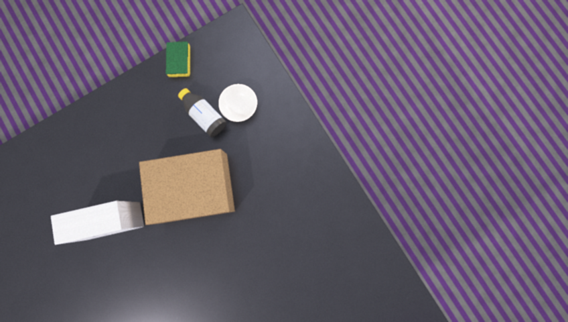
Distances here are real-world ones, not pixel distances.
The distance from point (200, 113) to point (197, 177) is 16.7cm.
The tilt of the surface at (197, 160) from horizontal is 0 degrees.
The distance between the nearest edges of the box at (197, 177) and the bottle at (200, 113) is 4.6cm.
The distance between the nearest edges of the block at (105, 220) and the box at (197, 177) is 3.8cm.
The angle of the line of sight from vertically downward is 8 degrees.
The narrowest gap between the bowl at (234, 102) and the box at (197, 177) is 8.5cm.
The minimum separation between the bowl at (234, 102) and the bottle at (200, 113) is 0.7cm.
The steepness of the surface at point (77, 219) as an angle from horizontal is 0 degrees.
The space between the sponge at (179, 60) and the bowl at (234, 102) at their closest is 11.0cm.
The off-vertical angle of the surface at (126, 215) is 0 degrees.
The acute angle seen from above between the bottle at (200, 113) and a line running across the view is 46 degrees.
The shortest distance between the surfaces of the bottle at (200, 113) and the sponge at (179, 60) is 4.4cm.
